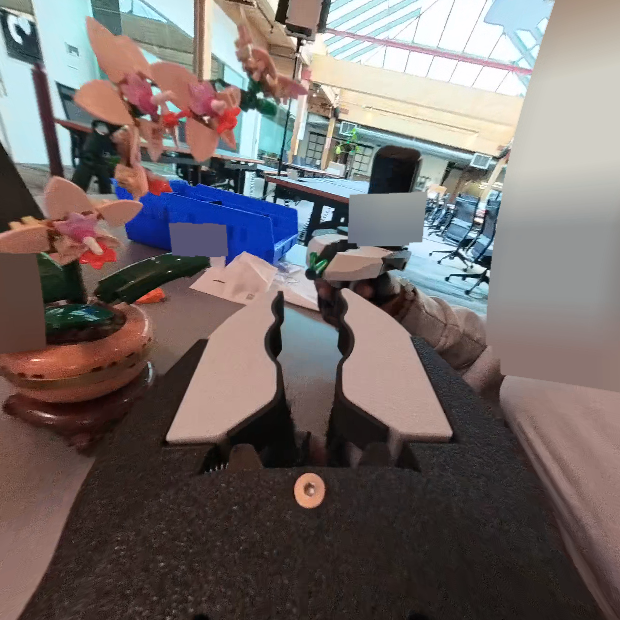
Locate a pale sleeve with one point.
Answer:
(446, 329)

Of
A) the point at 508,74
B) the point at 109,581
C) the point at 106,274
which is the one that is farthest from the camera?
the point at 508,74

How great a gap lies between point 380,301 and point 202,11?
17.058 feet

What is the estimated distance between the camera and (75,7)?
3.665 metres

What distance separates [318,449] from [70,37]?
6.317m

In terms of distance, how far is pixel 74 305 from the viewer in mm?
143

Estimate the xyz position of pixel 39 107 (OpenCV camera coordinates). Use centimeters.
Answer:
(-12.7, -9.5, 12.2)

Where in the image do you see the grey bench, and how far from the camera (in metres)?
(187, 315), 0.329 metres

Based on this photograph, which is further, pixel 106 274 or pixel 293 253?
pixel 293 253

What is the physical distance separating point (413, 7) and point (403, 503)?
22.964 ft

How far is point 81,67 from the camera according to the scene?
3.937 m

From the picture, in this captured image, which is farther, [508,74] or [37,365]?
[508,74]

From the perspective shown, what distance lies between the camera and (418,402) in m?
0.070

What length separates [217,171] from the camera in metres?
3.481

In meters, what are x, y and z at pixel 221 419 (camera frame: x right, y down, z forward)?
(-0.023, 0.028, 0.067)

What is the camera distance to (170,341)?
280mm

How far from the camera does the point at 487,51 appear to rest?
4.622 meters

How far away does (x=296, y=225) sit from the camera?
0.613 meters

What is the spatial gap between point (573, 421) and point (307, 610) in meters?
0.256
